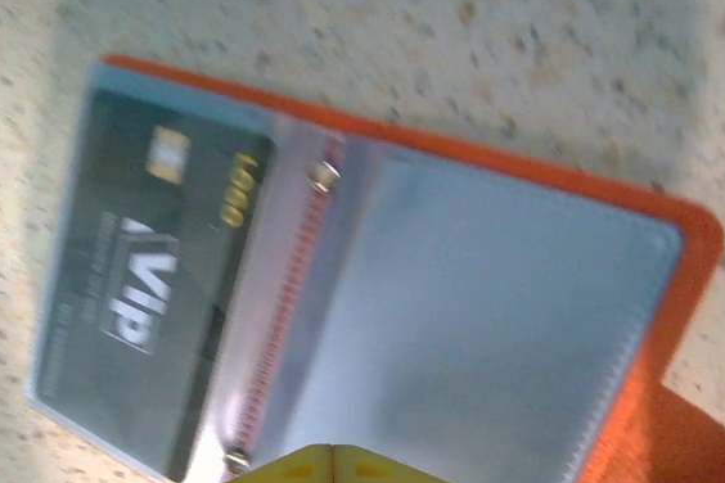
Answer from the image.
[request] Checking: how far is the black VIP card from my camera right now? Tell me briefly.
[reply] It's roughly 11.6cm from the lens.
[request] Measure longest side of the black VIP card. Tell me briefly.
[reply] Approximately 8.5cm.
